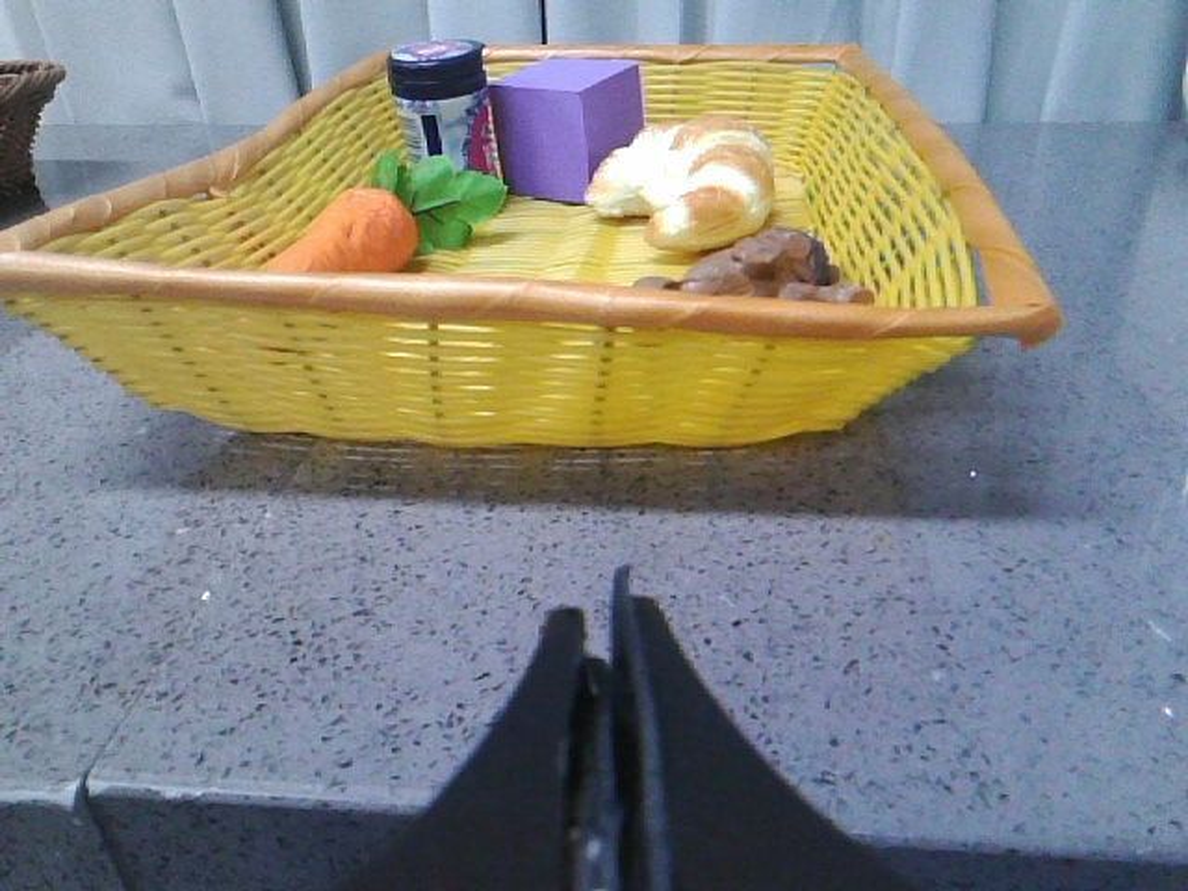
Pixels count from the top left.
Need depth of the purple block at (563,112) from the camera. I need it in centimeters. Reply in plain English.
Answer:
Seen from the camera, the purple block at (563,112) lies at a depth of 47.4 cm.
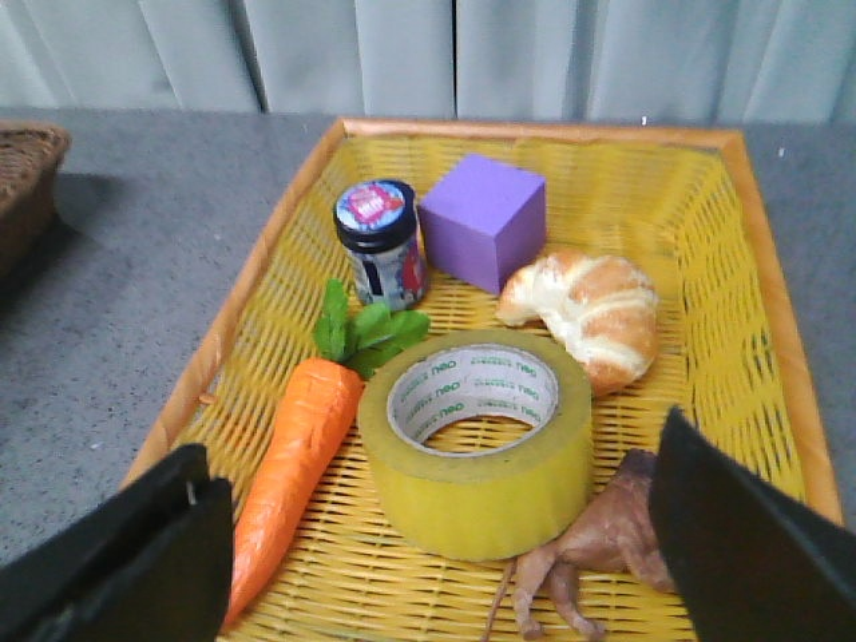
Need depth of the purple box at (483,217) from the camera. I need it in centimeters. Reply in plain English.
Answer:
Seen from the camera, the purple box at (483,217) lies at a depth of 40.5 cm.
